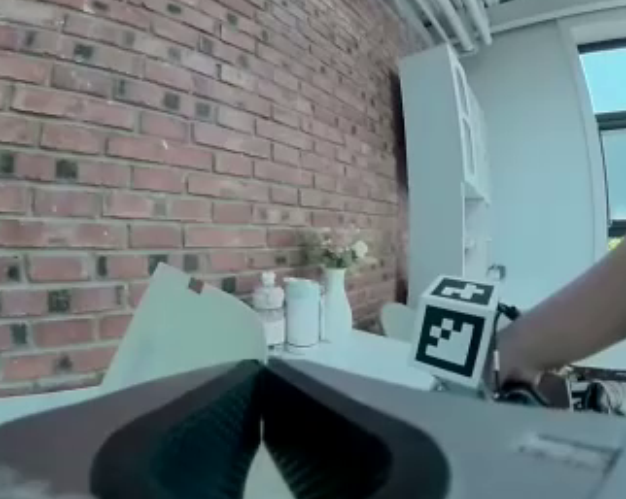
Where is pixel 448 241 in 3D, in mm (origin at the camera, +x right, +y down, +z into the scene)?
(568, -24, 1224)

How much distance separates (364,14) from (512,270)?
1.842 m

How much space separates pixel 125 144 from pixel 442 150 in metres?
1.201

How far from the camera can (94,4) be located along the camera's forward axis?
344 millimetres

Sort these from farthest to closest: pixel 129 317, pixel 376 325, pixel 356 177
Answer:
pixel 376 325
pixel 356 177
pixel 129 317

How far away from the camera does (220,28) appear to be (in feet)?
1.896

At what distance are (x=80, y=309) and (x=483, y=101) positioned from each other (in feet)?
8.410

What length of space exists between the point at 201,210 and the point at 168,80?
0.294m

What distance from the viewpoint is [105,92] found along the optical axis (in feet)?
1.320

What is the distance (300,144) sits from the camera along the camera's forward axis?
830mm

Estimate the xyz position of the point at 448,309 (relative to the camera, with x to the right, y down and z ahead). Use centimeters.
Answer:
(11.3, 5.1, 24.3)

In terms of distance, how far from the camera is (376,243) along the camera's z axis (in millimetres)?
1218

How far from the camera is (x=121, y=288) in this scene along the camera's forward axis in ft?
1.545

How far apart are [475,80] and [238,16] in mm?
2066

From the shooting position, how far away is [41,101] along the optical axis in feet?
1.041

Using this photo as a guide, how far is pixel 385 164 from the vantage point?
1269 mm

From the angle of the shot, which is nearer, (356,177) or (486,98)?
(356,177)

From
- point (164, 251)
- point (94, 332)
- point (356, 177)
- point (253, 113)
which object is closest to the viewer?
point (94, 332)

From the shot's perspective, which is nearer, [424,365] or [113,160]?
[424,365]

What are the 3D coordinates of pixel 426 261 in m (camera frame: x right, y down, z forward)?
(0.496, 0.056, 1.287)

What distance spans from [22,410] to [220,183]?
0.585 metres

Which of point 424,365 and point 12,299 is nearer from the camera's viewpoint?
point 424,365

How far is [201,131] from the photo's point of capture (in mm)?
573
